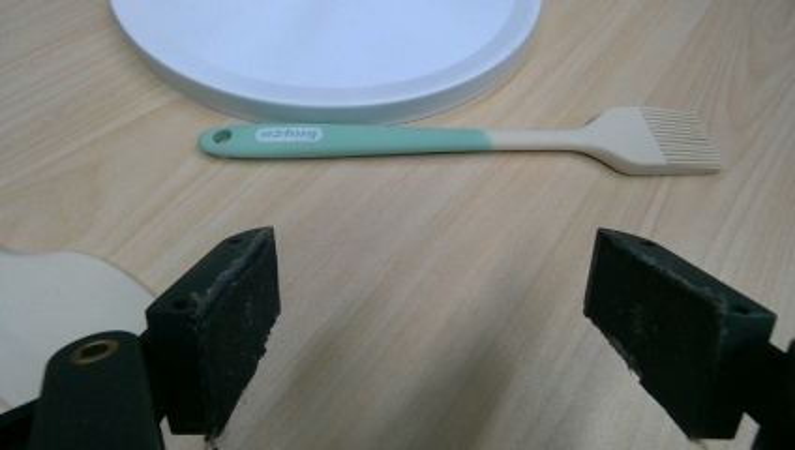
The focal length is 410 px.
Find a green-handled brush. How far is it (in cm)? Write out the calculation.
Pixel: (450, 141)
Opposite edges: (197, 141), (713, 141)
Size in the image = 713 - 197 = 516 px
Real size: about 20.6 cm
Distance from the camera = focal length * real size / size in the image = 410 * 20.6 / 516 = 16.4 cm
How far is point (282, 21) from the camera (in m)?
0.18
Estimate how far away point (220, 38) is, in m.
0.17
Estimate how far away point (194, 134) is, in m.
0.16
